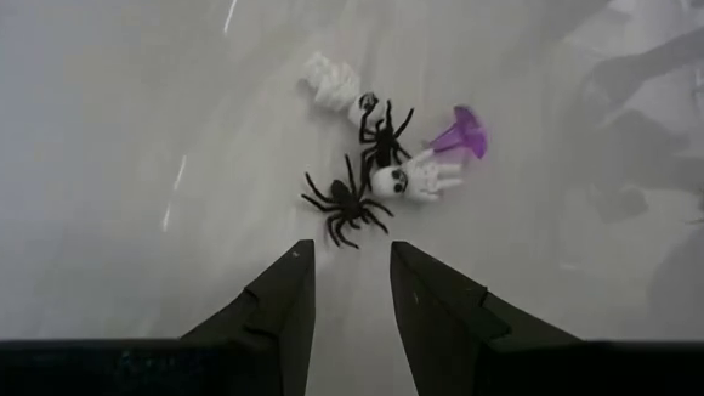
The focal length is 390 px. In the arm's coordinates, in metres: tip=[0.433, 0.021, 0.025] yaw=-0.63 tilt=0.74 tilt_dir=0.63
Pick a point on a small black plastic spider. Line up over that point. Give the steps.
Small black plastic spider: pixel (346, 203)
Going straight down, the gripper lands at: (326, 272)
Error right in the image ≈ 0.007 m
Error up in the image ≈ 0.025 m
Image right, in the arm's axes = (cos(yaw), sin(yaw)) = (cos(-0.63), sin(-0.63)) = (0.808, -0.589)
Image up, in the arm's axes = (-sin(yaw), cos(yaw)) = (0.589, 0.808)
Move = error right × image right + error up × image up = 0.007 × (0.808, -0.589) + 0.025 × (0.589, 0.808) = (0.020, 0.016) m
Goal = tip + move = (0.433, 0.021) + (0.020, 0.016) = (0.453, 0.037) m
Distance to move = √(0.020² + 0.016²) = 0.026 m
Lined up before moving (within 0.02 m)? 0.026 ≥ 0.02, so no
